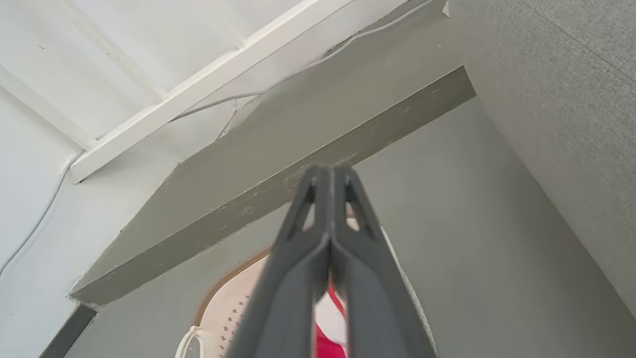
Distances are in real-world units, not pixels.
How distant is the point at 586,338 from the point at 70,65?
3.150 feet

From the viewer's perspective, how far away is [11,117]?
0.77 meters

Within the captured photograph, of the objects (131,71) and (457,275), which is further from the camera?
(131,71)

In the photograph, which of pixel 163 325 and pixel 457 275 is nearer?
pixel 457 275

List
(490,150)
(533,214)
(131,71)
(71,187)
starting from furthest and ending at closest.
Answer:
(71,187) > (131,71) > (490,150) > (533,214)

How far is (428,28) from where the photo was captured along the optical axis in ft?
2.62

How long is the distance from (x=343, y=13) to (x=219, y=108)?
398 millimetres

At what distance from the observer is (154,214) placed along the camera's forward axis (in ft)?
3.04

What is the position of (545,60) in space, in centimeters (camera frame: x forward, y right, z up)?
(28.7, 16.3, 8.4)

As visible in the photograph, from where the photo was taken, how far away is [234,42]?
2.396 feet

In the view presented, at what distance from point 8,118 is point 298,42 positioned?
621 mm

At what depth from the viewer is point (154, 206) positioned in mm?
953

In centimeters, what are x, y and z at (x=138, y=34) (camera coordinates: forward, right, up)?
(92.3, -40.9, 33.2)

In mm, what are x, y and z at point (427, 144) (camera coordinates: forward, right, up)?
(707, 189, 59)

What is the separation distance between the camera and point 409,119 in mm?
732

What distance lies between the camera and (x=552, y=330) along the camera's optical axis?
0.45m

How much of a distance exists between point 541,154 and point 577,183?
65mm

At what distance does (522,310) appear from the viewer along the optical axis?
1.569ft

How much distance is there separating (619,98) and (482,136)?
0.43 m

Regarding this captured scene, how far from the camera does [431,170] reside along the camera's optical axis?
67.2cm

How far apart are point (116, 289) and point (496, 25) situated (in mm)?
894

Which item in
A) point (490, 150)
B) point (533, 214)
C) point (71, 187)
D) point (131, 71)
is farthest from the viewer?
point (71, 187)

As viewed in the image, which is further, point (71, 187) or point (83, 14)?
point (71, 187)
